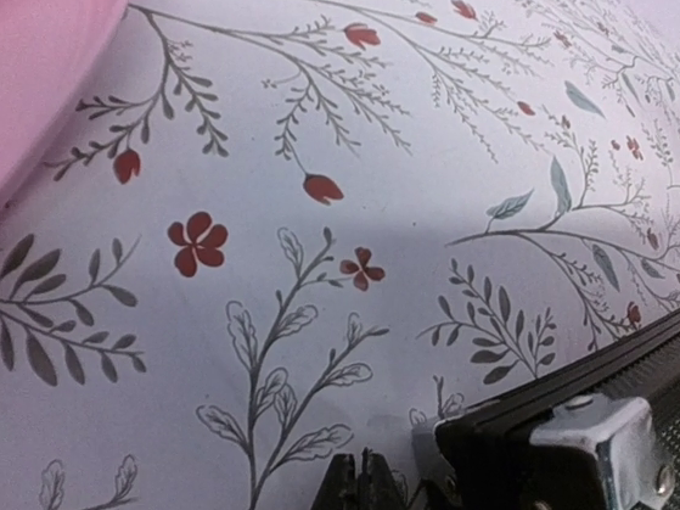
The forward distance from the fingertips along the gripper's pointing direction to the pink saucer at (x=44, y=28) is 5.6cm.
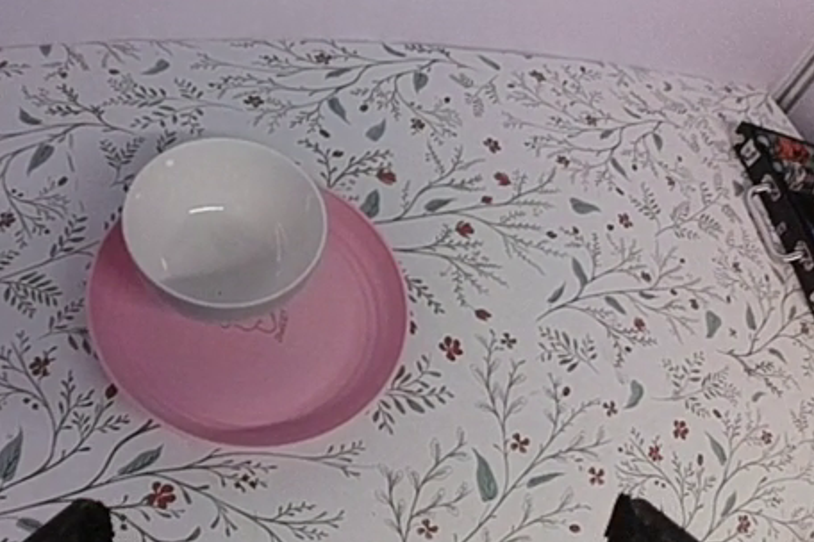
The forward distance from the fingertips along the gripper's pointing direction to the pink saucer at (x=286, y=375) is 22.4cm.
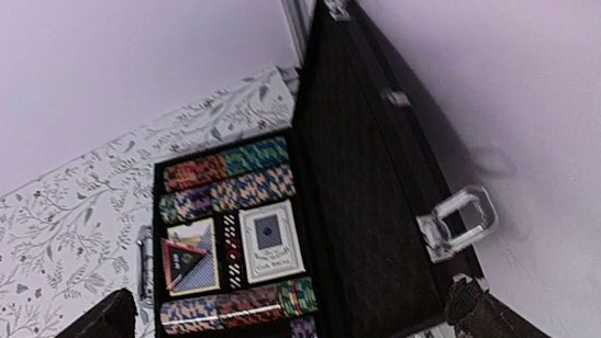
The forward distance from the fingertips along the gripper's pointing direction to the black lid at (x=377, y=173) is 16.5cm.
